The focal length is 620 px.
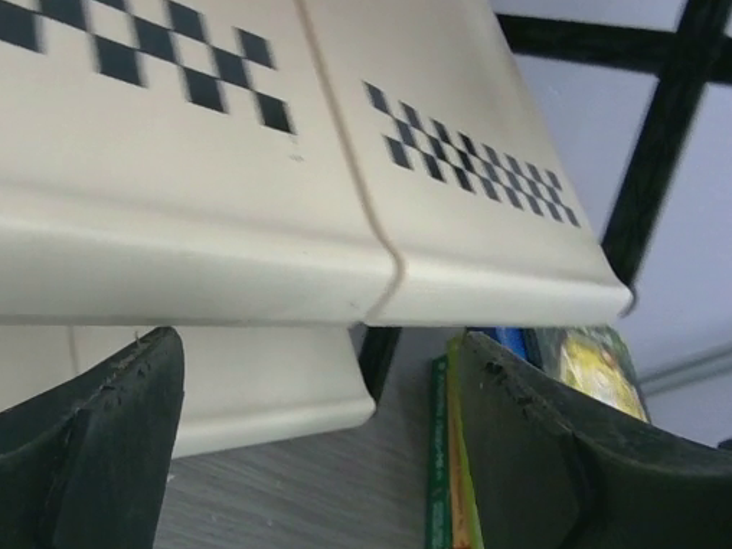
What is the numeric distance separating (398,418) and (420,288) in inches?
14.24

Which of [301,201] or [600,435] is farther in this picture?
[301,201]

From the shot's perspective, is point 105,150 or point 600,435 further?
point 105,150

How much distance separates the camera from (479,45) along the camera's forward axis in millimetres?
372

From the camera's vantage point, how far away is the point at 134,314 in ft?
0.440

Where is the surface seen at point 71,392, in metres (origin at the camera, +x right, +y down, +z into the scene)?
(-0.049, 0.019, 0.100)

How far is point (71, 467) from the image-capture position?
8.2 centimetres

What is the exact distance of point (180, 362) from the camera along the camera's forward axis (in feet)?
0.472

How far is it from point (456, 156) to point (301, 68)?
0.308 feet

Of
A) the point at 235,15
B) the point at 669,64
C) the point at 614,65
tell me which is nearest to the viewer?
the point at 235,15

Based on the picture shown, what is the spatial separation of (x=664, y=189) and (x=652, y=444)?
0.320m

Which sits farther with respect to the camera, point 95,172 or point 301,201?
point 301,201

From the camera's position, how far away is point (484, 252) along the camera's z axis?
0.244 metres

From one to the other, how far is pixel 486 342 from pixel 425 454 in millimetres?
438

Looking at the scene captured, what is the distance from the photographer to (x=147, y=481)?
116mm

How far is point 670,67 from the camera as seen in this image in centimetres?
35.9

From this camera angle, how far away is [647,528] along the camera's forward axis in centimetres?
6.2

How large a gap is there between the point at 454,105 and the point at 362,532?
309 mm

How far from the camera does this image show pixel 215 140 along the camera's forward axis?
6.02 inches

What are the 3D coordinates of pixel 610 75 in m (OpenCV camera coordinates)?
(0.211, -0.173, 0.551)

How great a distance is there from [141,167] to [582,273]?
0.810 feet

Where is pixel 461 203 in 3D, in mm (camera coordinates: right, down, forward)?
(38, -28, 251)

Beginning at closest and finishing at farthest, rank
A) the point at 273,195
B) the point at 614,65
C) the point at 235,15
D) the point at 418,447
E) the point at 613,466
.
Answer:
the point at 613,466 < the point at 273,195 < the point at 235,15 < the point at 614,65 < the point at 418,447
